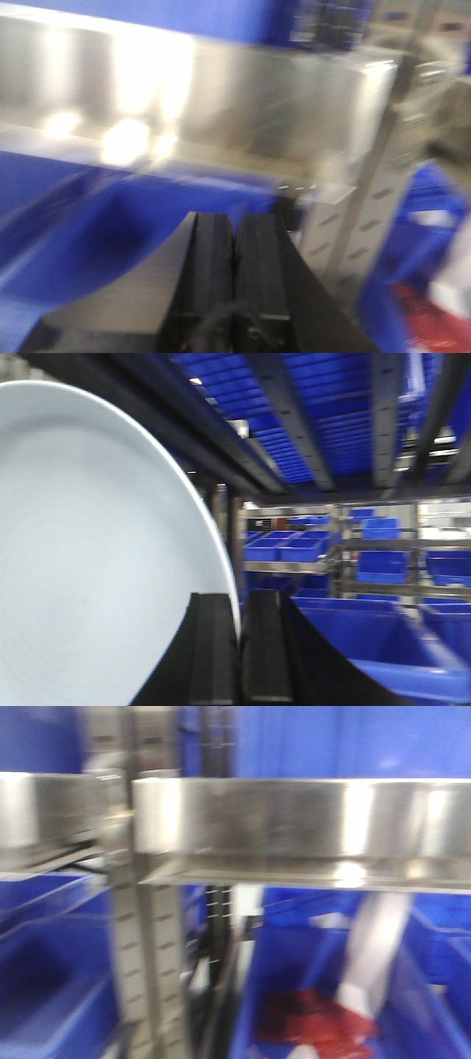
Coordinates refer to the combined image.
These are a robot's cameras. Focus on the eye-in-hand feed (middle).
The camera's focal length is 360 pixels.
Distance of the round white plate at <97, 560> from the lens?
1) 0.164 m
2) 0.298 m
1

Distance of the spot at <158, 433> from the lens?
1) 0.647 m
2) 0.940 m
1

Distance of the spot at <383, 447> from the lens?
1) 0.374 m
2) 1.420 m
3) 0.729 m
3

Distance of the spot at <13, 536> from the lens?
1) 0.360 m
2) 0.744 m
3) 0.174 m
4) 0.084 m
3

